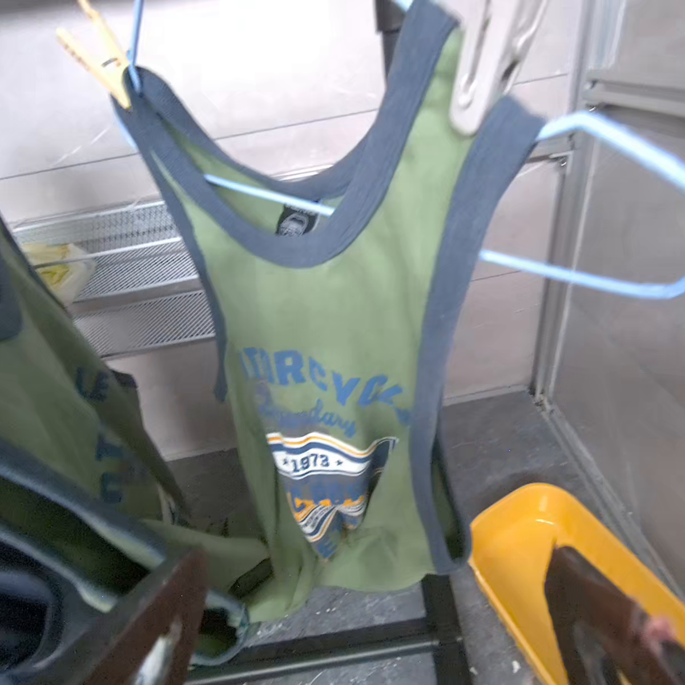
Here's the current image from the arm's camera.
Does the white clothespin @ (x=499, y=39) lie closer than 9.5 cm to the tips of the claw?
Nope.

